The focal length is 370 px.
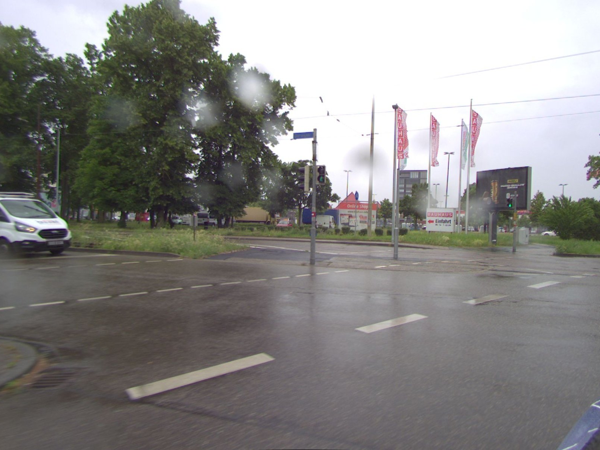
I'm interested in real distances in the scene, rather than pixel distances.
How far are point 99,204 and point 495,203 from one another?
34.1 metres

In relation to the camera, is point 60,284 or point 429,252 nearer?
point 60,284

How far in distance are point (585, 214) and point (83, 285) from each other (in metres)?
45.3

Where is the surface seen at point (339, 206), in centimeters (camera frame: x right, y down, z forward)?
(375, -174, 3530)

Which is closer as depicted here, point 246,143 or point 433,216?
point 433,216

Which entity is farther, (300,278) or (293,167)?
(293,167)

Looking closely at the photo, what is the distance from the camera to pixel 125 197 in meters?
34.9

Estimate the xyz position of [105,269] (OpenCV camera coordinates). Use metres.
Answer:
(-5.22, 1.16, 10.09)

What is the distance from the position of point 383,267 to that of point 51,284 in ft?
27.9

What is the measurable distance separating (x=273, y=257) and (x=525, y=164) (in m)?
20.1

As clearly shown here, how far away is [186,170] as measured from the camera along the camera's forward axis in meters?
36.8

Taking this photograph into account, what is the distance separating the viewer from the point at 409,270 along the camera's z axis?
1088cm

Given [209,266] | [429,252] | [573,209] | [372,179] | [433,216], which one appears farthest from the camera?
[573,209]

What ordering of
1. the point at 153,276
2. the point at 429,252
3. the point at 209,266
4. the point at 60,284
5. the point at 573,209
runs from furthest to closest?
the point at 573,209 > the point at 429,252 > the point at 209,266 > the point at 153,276 > the point at 60,284

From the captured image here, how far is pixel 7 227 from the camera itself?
11.9 meters

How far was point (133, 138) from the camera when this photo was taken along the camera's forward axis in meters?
38.5

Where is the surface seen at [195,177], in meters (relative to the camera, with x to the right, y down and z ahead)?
(-11.72, -5.17, 41.75)

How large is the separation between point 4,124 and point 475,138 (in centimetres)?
5445

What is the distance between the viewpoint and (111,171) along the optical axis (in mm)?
35385

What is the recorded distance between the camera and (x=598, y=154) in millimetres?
31563

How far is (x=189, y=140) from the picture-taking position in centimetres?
3583

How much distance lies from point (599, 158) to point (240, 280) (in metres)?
36.5

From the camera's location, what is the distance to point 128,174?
36.5 metres
